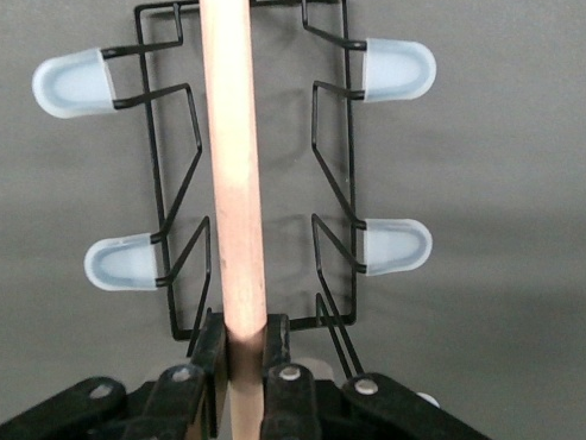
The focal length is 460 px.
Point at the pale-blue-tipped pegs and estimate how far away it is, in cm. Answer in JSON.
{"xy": [74, 85], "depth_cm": 15.0}
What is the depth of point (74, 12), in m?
0.295
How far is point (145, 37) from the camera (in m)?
0.299
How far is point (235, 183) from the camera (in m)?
0.132
